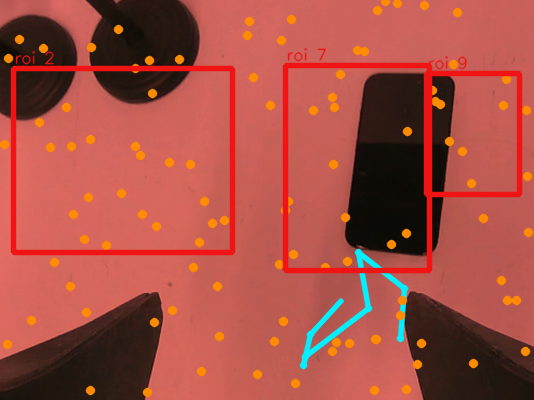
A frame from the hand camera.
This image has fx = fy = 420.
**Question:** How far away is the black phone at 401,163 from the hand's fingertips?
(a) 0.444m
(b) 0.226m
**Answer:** b

